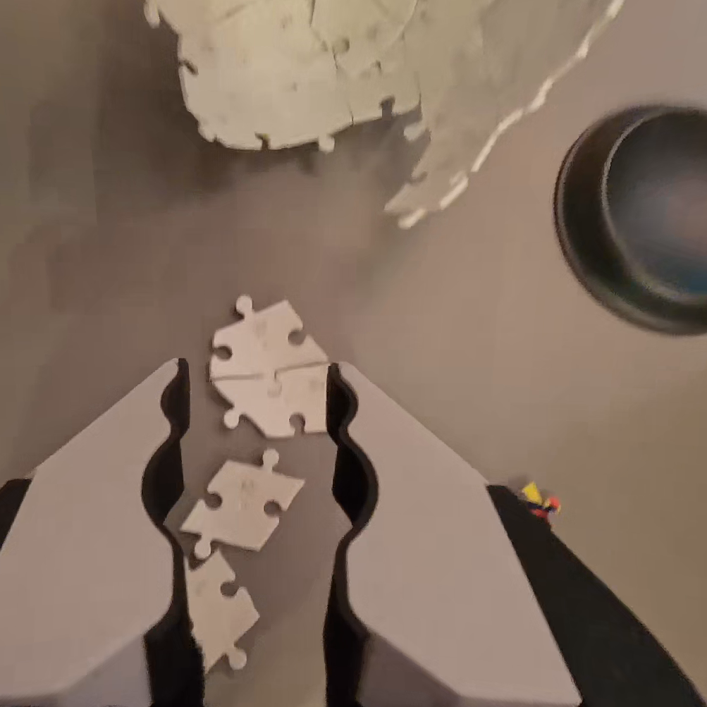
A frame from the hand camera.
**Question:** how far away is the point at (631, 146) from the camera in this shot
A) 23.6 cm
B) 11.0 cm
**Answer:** A

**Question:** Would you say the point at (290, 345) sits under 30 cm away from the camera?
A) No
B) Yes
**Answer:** B

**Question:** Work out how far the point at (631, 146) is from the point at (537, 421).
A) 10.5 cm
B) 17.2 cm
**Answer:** A

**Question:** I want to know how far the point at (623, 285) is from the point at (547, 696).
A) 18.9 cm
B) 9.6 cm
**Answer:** A

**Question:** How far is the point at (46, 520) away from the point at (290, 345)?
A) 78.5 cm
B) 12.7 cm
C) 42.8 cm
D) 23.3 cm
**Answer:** B

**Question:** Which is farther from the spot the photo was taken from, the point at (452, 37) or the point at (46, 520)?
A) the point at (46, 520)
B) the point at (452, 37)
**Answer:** B

